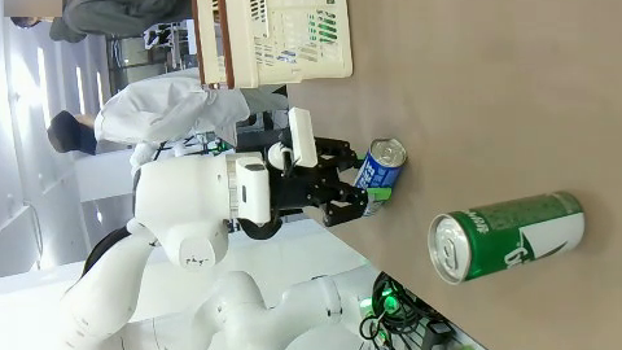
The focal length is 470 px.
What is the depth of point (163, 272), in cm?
190.0
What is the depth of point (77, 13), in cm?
144.7
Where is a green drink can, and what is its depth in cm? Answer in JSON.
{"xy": [474, 243], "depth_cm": 31.2}
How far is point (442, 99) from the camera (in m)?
0.52
